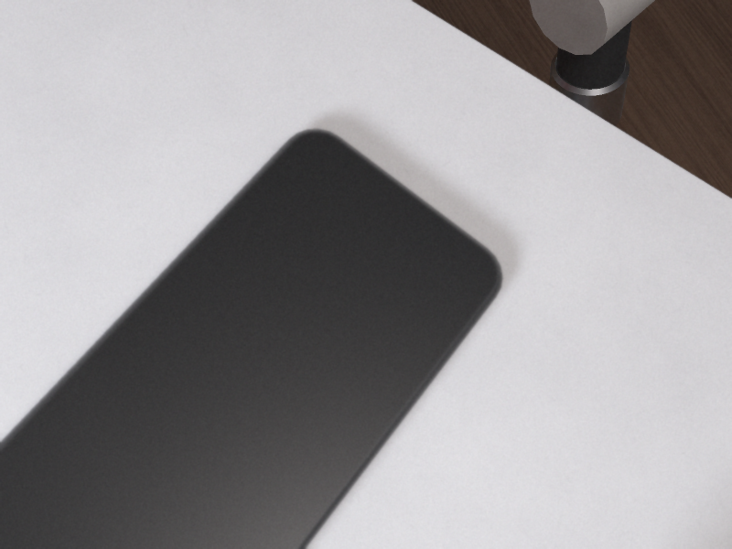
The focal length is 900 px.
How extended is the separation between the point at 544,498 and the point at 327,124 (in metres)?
0.115

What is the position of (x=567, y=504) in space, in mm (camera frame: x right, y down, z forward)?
(50, 57, 223)

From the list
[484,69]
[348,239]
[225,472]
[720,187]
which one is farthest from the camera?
[720,187]

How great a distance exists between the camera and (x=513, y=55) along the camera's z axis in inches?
38.47

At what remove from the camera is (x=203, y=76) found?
0.250m

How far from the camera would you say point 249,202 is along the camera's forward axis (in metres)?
0.230

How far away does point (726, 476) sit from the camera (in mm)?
231

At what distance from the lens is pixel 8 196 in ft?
0.755

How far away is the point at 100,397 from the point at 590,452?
0.121 m

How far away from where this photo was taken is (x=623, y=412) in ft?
0.764

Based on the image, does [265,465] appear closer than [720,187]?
Yes

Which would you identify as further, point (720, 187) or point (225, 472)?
point (720, 187)

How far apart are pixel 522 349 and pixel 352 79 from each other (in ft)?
0.296

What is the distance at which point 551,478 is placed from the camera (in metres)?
0.224

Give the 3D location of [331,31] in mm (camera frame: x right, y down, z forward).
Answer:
(-10, -70, 261)

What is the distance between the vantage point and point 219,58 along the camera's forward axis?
0.253 meters

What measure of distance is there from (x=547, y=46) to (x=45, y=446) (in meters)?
0.879

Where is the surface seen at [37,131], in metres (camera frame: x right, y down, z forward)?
(-0.086, -0.038, 0.237)

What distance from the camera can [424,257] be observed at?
0.759 ft

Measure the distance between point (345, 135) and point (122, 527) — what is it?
117mm

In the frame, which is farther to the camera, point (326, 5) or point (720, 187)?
point (720, 187)

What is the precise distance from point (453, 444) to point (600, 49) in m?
0.446

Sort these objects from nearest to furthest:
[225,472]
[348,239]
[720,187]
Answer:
[225,472], [348,239], [720,187]
